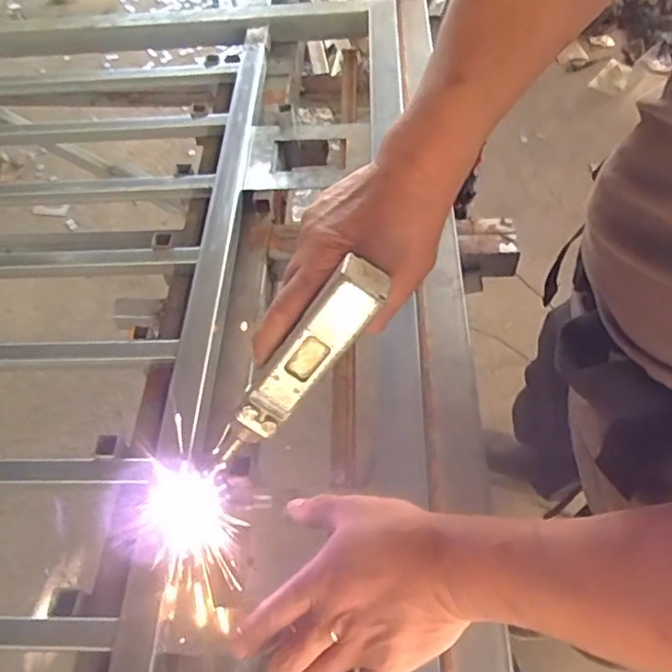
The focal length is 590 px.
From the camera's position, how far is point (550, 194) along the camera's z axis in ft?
5.80

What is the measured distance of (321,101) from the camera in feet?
3.19

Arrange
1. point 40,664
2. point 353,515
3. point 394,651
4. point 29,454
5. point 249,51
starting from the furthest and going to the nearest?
point 29,454 → point 40,664 → point 249,51 → point 353,515 → point 394,651

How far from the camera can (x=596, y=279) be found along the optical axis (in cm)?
34.0

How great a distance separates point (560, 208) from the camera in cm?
177.7

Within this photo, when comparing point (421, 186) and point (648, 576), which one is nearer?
point (648, 576)

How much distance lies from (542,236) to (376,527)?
156.5 centimetres

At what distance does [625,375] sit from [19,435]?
1437 millimetres

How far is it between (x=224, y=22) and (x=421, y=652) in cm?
86.5

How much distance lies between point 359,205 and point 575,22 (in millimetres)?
171

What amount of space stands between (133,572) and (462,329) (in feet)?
1.11

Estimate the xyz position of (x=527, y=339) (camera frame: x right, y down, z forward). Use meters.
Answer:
(0.480, 0.008, 1.480)

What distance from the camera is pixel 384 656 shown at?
0.36m

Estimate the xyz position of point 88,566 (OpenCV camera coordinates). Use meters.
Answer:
(-0.510, 0.476, 1.221)

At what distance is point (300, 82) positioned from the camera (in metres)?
0.97

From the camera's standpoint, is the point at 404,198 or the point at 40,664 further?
the point at 40,664

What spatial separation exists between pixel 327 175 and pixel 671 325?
468 mm

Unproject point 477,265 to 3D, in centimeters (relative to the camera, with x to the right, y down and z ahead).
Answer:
(15.4, -7.7, 64.4)

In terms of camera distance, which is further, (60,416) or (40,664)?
(60,416)

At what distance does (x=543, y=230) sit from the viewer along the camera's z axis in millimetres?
1772

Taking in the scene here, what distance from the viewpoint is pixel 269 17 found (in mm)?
867

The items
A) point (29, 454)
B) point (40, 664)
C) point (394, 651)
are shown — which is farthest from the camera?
point (29, 454)

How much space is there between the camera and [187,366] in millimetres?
535
